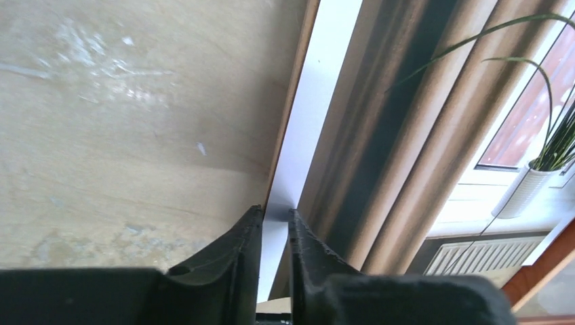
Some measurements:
Who's farther from the camera here, the surface at (431, 246) or the surface at (250, 220)? the surface at (431, 246)
The surface at (216, 58) — depth? Spell it out. thirteen centimetres
What's the spatial distance between the surface at (344, 122) and the surface at (550, 25)? Spell it out. eleven centimetres
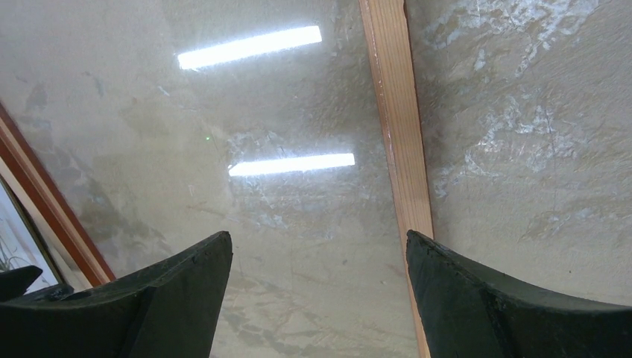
The surface at (431, 110) — depth? Spell it out. seventeen centimetres
What's the spatial distance between the surface at (478, 65) and the surface at (528, 183)? Spell it out. seven centimetres
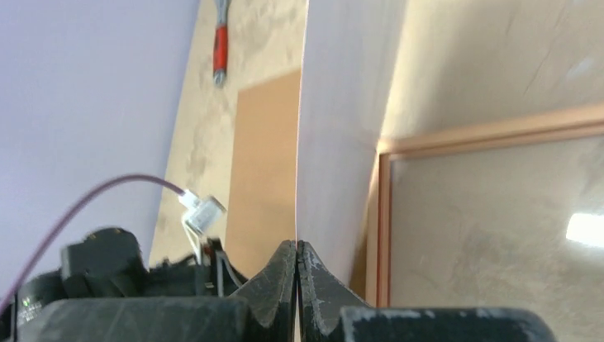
The surface at (513, 54) — depth? Spell it out. thirty-five centimetres
What's the spatial distance between the surface at (513, 54) and the surface at (79, 85)? Spell it out. seventy-seven centimetres
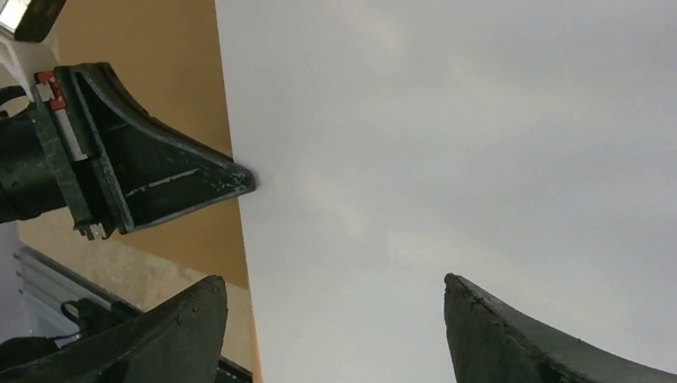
The surface at (366, 381) — depth? Spell it out. thirty-six centimetres
What's the spatial distance between the surface at (493, 172) and the surface at (355, 234)? Spell it out. eleven centimetres
